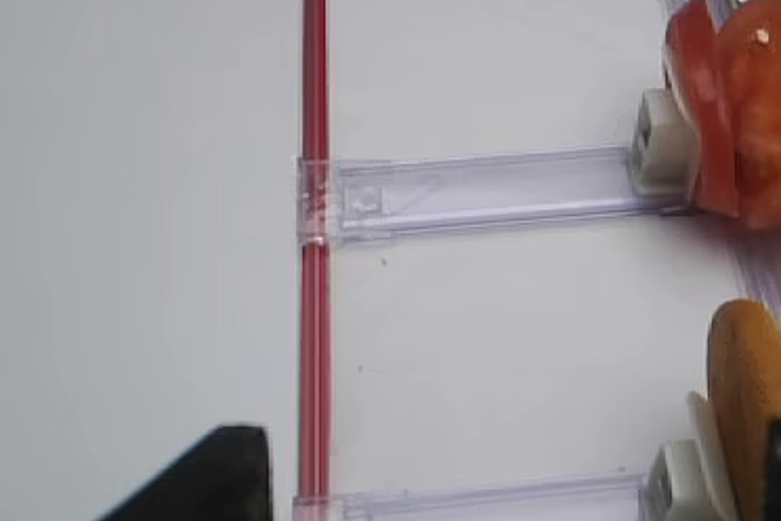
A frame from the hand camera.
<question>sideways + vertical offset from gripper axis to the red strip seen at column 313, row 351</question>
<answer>left 0.070 m and down 0.097 m</answer>
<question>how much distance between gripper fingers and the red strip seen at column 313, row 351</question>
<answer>0.260 m</answer>
